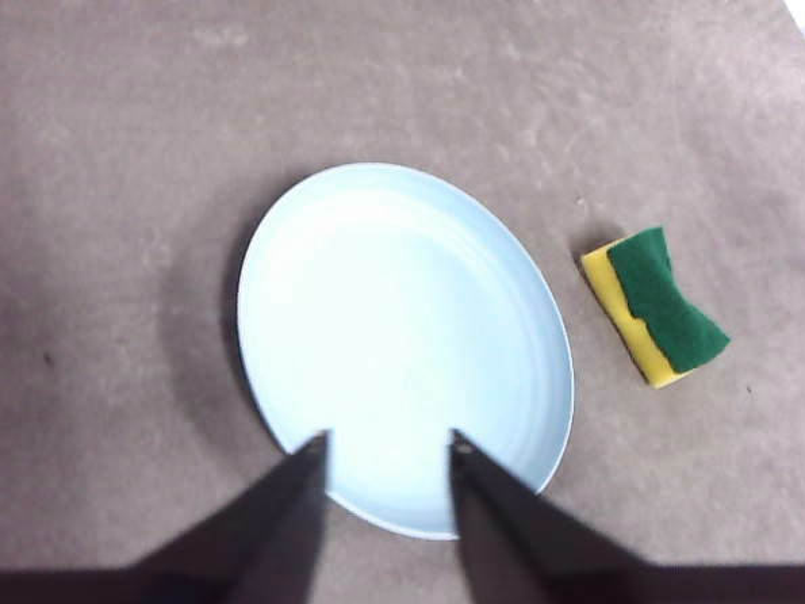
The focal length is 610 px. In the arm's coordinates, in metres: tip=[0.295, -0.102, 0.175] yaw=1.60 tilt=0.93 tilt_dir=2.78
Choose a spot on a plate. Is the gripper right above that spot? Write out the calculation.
Plate: pixel (405, 340)
Going straight down, the gripper lands at: (212, 564)
Error right in the image ≈ 0.088 m
Error up in the image ≈ 0.118 m
Image right, in the arm's axes = (cos(yaw), sin(yaw)) = (cos(1.60), sin(1.60)) = (-0.029, 1.000)
Image up, in the arm's axes = (-sin(yaw), cos(yaw)) = (-1.000, -0.029)
Move = error right × image right + error up × image up = 0.088 × (-0.029, 1.000) + 0.118 × (-1.000, -0.029) = (-0.121, 0.085) m
New position = tip + move = (0.295, -0.102) + (-0.121, 0.085) = (0.174, -0.017) m
Distance to move = √((-0.121)² + 0.085²) = 0.148 m
Lined up (within 0.02 m)? 0.148 ≥ 0.02, so no
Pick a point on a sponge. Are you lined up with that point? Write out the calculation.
Sponge: pixel (656, 305)
Going straight down, the gripper lands at: (212, 564)
Error right in the image ≈ 0.253 m
Error up in the image ≈ 0.164 m
Image right, in the arm's axes = (cos(yaw), sin(yaw)) = (cos(1.60), sin(1.60)) = (-0.029, 1.000)
Image up, in the arm's axes = (-sin(yaw), cos(yaw)) = (-1.000, -0.029)
Move = error right × image right + error up × image up = 0.253 × (-0.029, 1.000) + 0.164 × (-1.000, -0.029) = (-0.171, 0.248) m
New position = tip + move = (0.295, -0.102) + (-0.171, 0.248) = (0.124, 0.146) m
Distance to move = √((-0.171)² + 0.248²) = 0.301 m
Lined up (within 0.02 m)? 0.301 ≥ 0.02, so no
